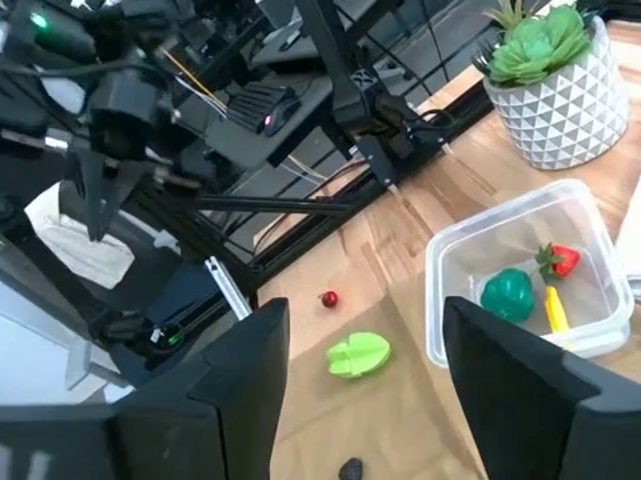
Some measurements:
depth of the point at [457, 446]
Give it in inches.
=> 15.2
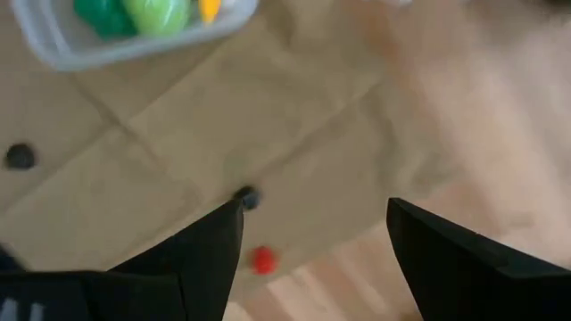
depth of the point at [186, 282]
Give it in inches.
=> 2.4
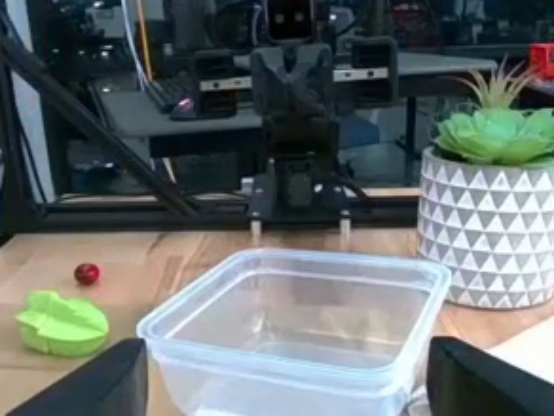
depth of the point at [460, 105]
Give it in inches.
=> 23.5
